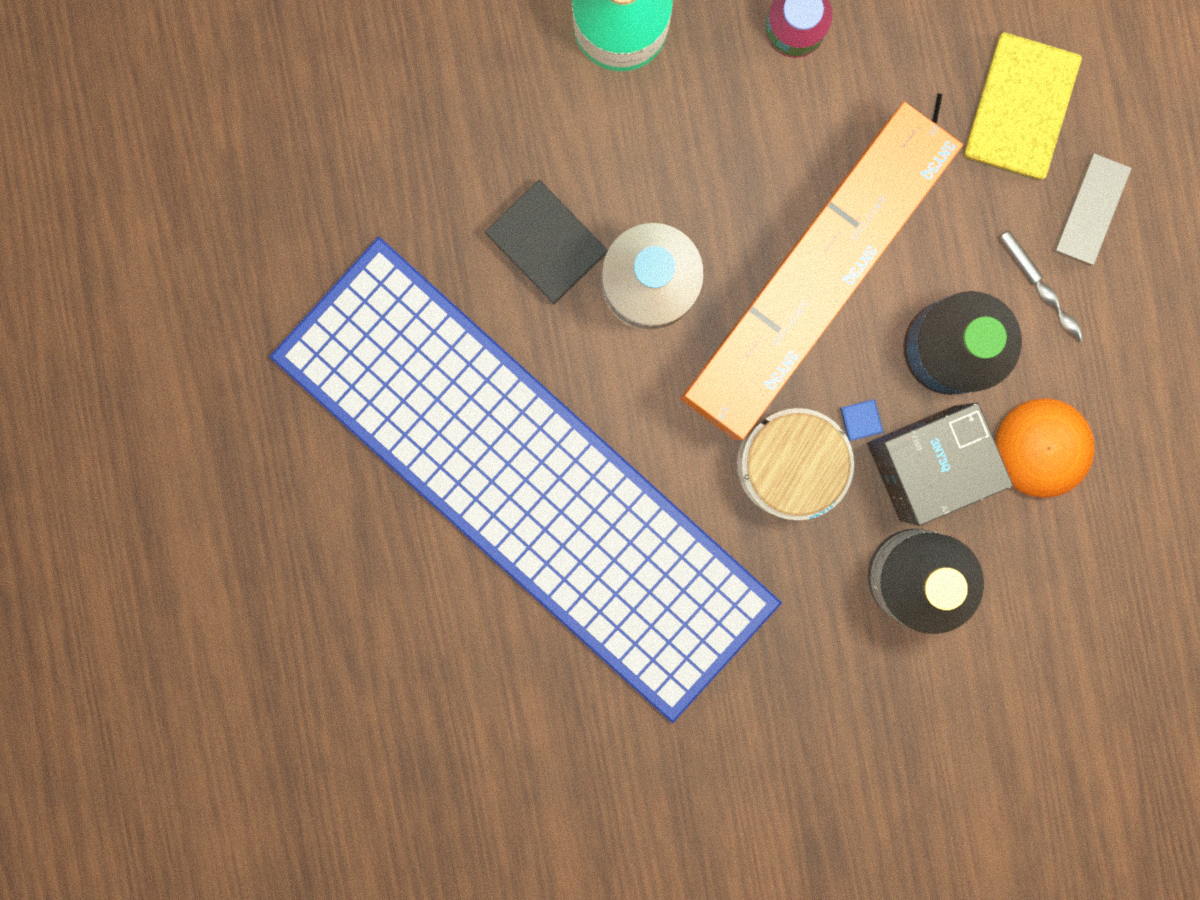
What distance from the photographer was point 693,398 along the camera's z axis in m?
3.114

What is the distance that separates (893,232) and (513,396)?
0.361 m

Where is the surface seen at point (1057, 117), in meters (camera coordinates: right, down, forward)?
(0.362, -0.263, 3.280)

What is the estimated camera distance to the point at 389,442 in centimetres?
329.3

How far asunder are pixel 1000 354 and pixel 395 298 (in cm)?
50.9

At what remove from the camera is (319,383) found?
3.293 m

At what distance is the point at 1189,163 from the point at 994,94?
17.0cm

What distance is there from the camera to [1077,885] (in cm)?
331.0

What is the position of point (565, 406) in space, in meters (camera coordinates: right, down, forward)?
(-0.027, -0.035, 3.297)

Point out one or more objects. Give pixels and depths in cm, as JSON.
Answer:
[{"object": "block", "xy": [861, 420], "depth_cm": 328.2}, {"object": "sponge", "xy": [1022, 106], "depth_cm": 328.0}]

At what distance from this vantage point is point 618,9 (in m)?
3.057

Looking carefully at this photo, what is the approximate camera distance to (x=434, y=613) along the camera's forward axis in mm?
3310

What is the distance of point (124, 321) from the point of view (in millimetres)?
3309

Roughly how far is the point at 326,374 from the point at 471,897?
43.3 centimetres

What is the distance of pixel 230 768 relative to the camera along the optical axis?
130.30 inches
